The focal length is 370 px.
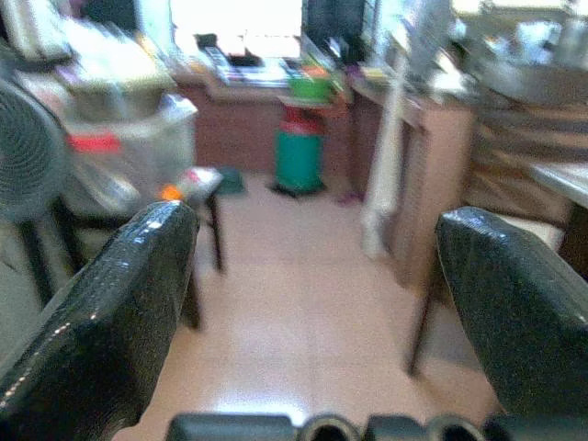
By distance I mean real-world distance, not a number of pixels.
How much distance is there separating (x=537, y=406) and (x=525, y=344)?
0.035ft

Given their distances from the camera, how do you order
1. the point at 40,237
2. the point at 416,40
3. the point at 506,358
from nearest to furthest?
the point at 506,358, the point at 40,237, the point at 416,40

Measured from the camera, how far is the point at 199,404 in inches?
37.50

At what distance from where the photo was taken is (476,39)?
109.0cm

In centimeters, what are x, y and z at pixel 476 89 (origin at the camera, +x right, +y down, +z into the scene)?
(54.9, -38.0, 111.9)

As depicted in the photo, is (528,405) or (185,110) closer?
(528,405)

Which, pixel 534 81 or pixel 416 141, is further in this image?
pixel 416 141

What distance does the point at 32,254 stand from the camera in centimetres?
81.4

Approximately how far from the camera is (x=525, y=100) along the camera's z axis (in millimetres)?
1048

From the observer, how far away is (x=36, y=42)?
1.07 meters

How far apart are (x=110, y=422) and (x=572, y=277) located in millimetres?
83

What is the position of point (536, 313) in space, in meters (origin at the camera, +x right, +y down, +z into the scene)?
(0.042, 0.017, 0.064)

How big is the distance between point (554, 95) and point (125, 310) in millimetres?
1262

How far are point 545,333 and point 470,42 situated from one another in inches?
49.72

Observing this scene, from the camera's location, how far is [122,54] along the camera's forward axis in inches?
36.56

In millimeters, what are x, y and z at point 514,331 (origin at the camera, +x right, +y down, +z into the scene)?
(42, 22, 70)

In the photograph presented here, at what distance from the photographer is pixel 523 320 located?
0.221ft

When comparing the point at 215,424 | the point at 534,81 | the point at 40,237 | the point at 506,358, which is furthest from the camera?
the point at 534,81

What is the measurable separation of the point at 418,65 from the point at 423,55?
1.50 inches

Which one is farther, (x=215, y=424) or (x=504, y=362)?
(x=504, y=362)

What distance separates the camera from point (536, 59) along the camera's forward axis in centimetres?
110.3

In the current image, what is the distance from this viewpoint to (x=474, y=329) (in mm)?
85

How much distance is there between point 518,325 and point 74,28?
153.2 centimetres
